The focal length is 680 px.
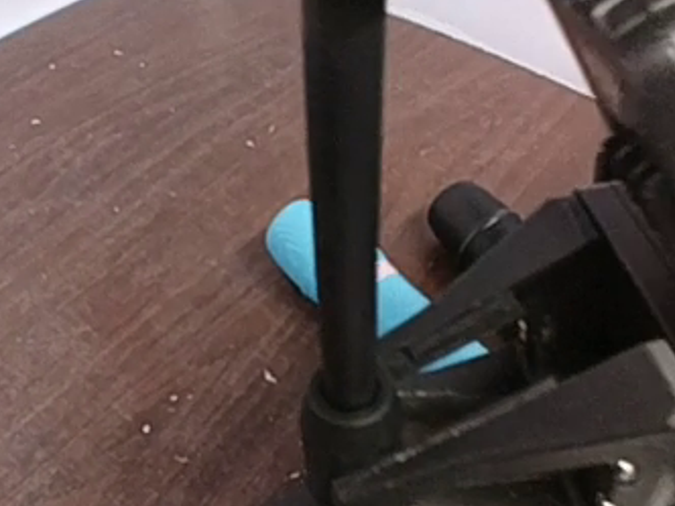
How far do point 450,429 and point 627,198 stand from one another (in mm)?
70

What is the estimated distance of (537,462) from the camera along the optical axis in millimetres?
128

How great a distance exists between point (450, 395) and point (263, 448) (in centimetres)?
17.4

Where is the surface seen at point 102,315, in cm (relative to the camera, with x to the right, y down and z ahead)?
(-12.9, 3.3, 36.0)

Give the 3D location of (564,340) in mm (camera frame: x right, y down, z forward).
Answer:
(58, 22, 166)

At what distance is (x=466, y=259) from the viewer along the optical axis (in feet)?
1.216

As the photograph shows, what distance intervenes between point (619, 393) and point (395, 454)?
0.164 feet

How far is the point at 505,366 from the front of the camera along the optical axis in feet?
0.547

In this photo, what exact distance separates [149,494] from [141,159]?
248mm

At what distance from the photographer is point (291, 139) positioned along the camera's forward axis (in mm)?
481

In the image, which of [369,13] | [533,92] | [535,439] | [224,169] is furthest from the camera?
[533,92]

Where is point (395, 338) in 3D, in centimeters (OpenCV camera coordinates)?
(1.3, 2.0, 15.8)

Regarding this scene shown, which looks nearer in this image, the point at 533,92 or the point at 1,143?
the point at 1,143

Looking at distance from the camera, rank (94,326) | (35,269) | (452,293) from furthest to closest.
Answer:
(35,269) → (94,326) → (452,293)

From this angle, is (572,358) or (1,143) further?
(1,143)

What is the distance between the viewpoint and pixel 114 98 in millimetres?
513

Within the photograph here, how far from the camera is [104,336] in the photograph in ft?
1.146

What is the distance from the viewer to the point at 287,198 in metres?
0.436

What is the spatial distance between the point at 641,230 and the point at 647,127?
67 millimetres

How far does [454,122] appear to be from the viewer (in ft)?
1.665

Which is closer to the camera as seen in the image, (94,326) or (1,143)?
(94,326)

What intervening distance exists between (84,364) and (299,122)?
244 mm

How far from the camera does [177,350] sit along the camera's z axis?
0.346 meters
